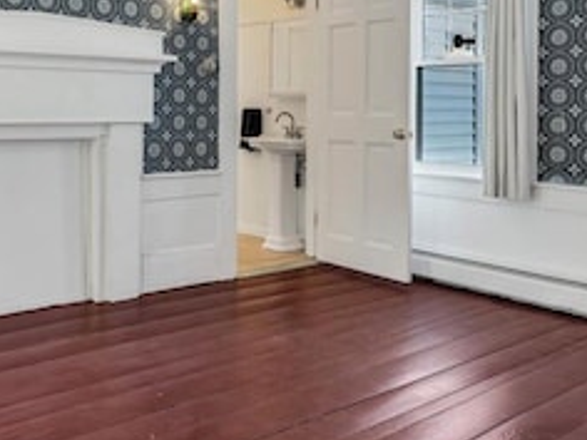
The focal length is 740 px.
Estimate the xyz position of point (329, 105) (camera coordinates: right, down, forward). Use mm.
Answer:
(235, -834, 5308)

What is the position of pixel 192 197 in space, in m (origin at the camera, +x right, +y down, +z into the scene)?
(-0.66, -0.15, 4.66)

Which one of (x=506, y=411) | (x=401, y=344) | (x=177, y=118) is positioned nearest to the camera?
(x=506, y=411)

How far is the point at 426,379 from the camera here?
11.1ft

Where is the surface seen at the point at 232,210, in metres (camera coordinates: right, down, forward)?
(-0.42, -0.08, 4.87)

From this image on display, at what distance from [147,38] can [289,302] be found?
1752mm

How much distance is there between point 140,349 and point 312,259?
2219mm

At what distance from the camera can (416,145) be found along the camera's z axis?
5404 millimetres

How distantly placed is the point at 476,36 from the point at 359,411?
296cm

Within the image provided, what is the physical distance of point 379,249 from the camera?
5138 mm

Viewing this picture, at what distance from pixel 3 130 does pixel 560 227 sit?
3229mm

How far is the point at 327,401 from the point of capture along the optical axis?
3.06m

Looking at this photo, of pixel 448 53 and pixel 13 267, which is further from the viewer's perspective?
pixel 448 53

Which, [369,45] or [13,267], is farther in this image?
[369,45]

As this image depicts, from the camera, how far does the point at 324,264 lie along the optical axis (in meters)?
5.45

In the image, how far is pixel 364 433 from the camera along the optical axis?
2.80 meters

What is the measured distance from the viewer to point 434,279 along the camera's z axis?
514cm

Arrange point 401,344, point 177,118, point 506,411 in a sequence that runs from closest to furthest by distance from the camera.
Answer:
point 506,411, point 401,344, point 177,118

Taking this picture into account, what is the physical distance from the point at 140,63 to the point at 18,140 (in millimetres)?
835

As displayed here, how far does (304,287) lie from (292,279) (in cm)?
20

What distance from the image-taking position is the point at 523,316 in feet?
14.6

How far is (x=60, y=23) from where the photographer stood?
12.3 ft
